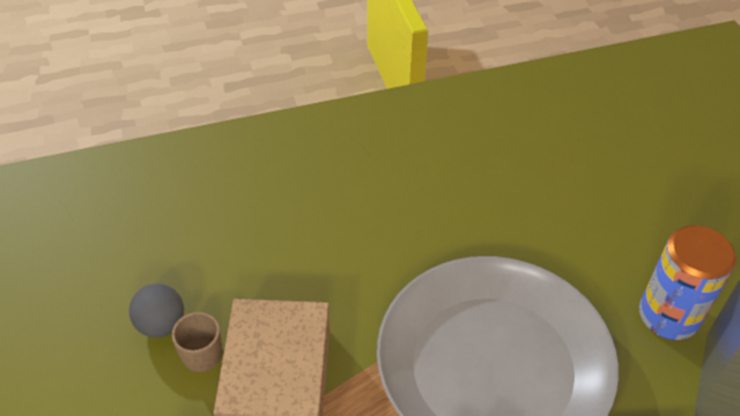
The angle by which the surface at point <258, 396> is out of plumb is 90°.
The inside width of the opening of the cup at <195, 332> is 43 millimetres.
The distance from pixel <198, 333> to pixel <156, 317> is 52 millimetres.
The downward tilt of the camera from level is 50°.
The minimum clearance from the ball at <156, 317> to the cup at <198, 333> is 9 millimetres.
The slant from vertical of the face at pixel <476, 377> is 90°.
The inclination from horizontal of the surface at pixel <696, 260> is 0°.
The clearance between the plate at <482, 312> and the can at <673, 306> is 54 millimetres.
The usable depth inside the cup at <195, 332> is 42 millimetres.
